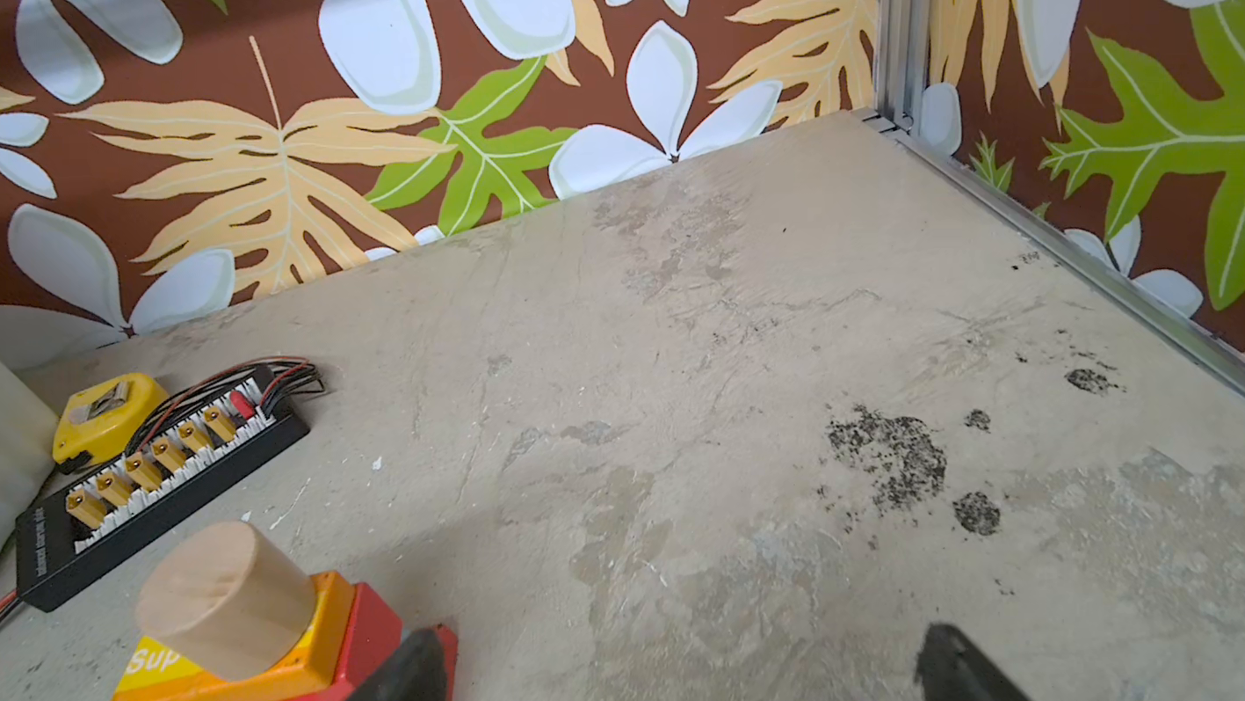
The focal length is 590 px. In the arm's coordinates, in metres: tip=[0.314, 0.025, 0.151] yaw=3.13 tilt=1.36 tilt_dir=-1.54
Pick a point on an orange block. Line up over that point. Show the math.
Orange block: pixel (168, 695)
Going straight down, the gripper lands: below the picture
Gap right in the picture ≈ -0.154 m
Gap up in the picture ≈ 0.026 m
Picture right, in the arm's axes = (cos(yaw), sin(yaw)) = (cos(3.13), sin(3.13)) = (-1.000, 0.012)
Picture up, in the arm's axes = (-sin(yaw), cos(yaw)) = (-0.012, -1.000)
Move = gap right · picture right + gap up · picture up = -0.154 · (-1.000, 0.012) + 0.026 · (-0.012, -1.000) = (0.154, -0.028) m
Goal = tip + move = (0.314, 0.025) + (0.154, -0.028) = (0.468, -0.003) m
Distance to move = √(0.154² + (-0.028)²) = 0.157 m
Lined up to begin with (within 0.02 m)? 0.157 ≥ 0.02, so no
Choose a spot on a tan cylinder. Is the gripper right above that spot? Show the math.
Tan cylinder: pixel (227, 600)
Going straight down, the gripper lands: below the picture
Gap right in the picture ≈ -0.118 m
Gap up in the picture ≈ 0.034 m
Picture right, in the arm's axes = (cos(yaw), sin(yaw)) = (cos(3.13), sin(3.13)) = (-1.000, 0.012)
Picture up, in the arm's axes = (-sin(yaw), cos(yaw)) = (-0.012, -1.000)
Move = gap right · picture right + gap up · picture up = -0.118 · (-1.000, 0.012) + 0.034 · (-0.012, -1.000) = (0.118, -0.035) m
Goal = tip + move = (0.314, 0.025) + (0.118, -0.035) = (0.432, -0.010) m
Distance to move = √(0.118² + (-0.035)²) = 0.123 m
Lined up (within 0.02 m)? 0.123 ≥ 0.02, so no
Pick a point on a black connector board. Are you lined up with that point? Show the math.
Black connector board: pixel (57, 571)
Going straight down, the gripper lands: below the picture
Gap right in the picture ≈ -0.341 m
Gap up in the picture ≈ 0.118 m
Picture right, in the arm's axes = (cos(yaw), sin(yaw)) = (cos(3.13), sin(3.13)) = (-1.000, 0.012)
Picture up, in the arm's axes = (-sin(yaw), cos(yaw)) = (-0.012, -1.000)
Move = gap right · picture right + gap up · picture up = -0.341 · (-1.000, 0.012) + 0.118 · (-0.012, -1.000) = (0.340, -0.122) m
Goal = tip + move = (0.314, 0.025) + (0.340, -0.122) = (0.654, -0.097) m
Distance to move = √(0.340² + (-0.122)²) = 0.361 m
Lined up (within 0.02 m)? 0.361 ≥ 0.02, so no
